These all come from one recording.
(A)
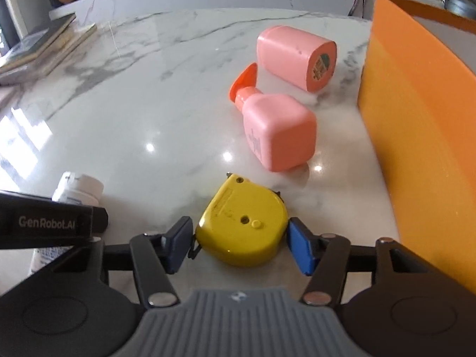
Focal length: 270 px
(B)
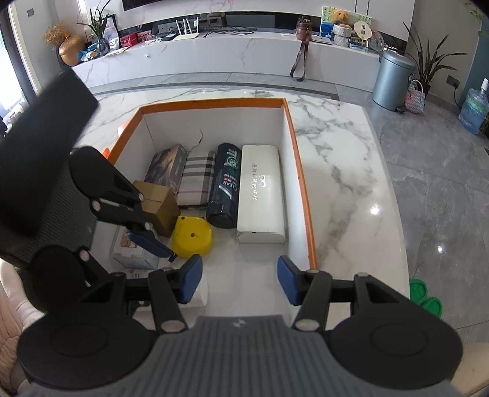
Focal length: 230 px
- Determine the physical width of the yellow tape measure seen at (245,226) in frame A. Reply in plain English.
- Maybe 0.044 m.
